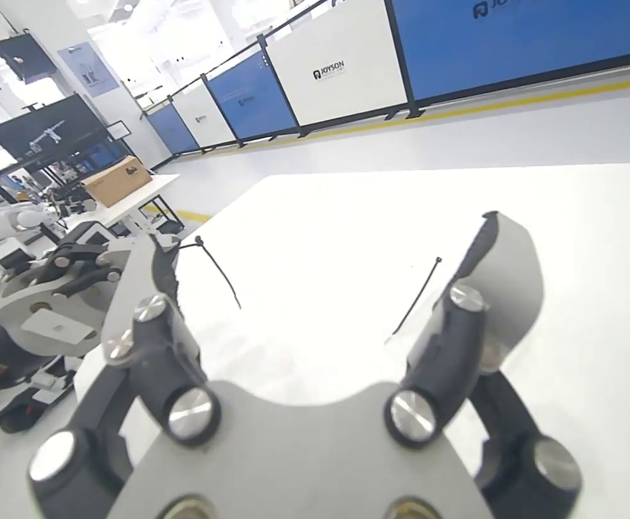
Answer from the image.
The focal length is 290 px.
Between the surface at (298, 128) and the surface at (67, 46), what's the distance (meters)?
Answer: 3.035 meters.
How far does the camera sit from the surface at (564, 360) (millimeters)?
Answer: 219 millimeters.
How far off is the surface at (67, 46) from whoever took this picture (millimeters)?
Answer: 3156 millimeters.
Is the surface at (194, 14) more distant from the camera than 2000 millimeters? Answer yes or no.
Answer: Yes.
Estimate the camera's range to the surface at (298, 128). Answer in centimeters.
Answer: 297.8 centimeters.
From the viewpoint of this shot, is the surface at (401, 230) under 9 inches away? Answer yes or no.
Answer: No.
